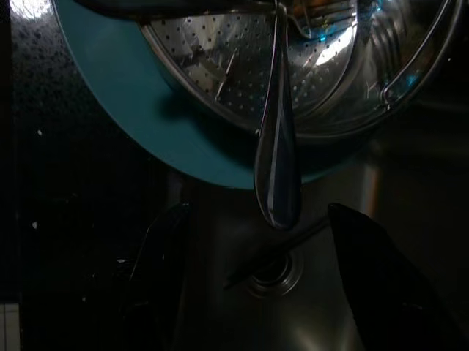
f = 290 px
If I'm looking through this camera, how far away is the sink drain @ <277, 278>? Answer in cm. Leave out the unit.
43.2

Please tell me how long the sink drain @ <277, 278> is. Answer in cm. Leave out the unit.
8.6

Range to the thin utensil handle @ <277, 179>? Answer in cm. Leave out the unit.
10.9

